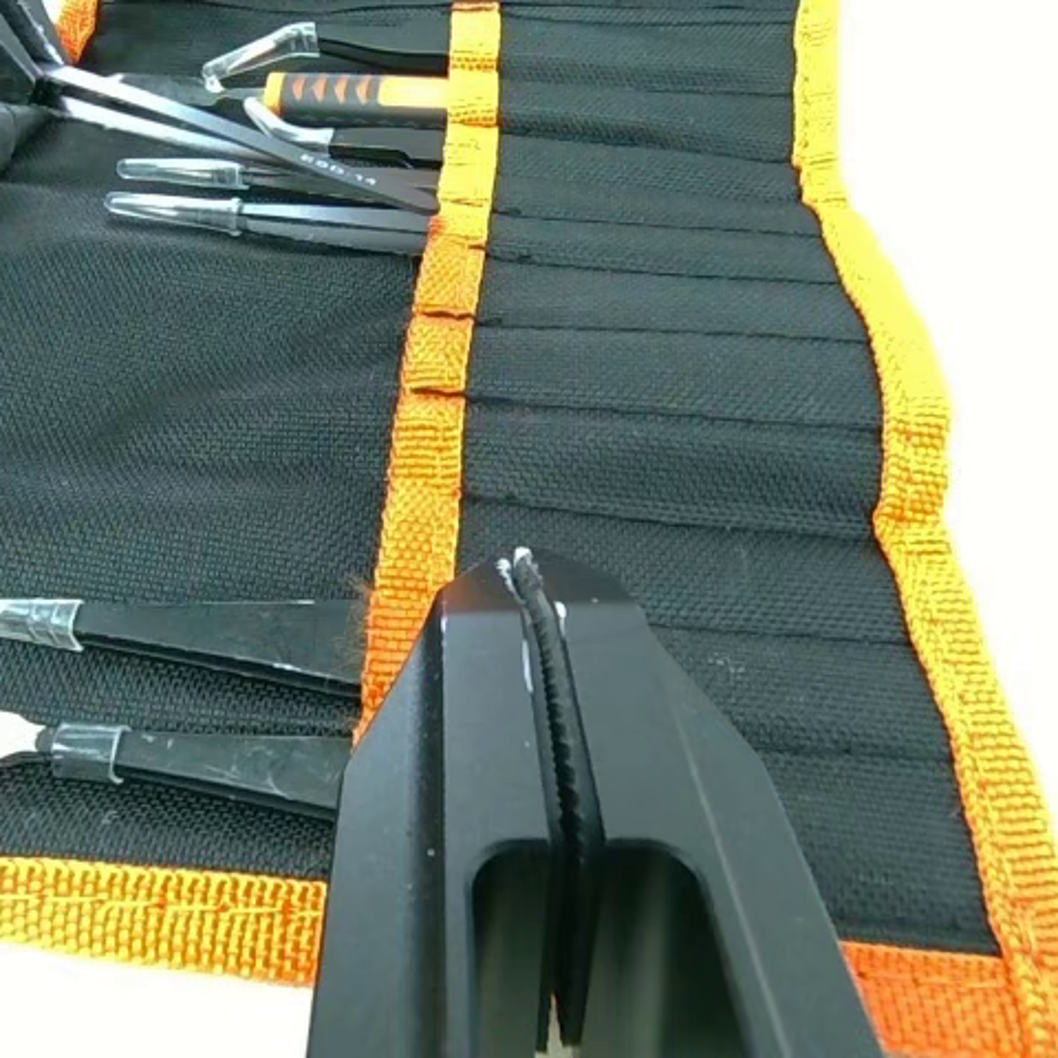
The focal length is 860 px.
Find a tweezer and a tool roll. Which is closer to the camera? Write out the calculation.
Tweezer: pixel (391, 49), depth: about 18.6 cm
Tool roll: pixel (3, 391), depth: about 12.9 cm
Depths: 12.9 < 18.6
Closer: tool roll
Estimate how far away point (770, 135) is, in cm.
17.4
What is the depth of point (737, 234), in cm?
15.4
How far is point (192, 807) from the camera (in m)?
0.098
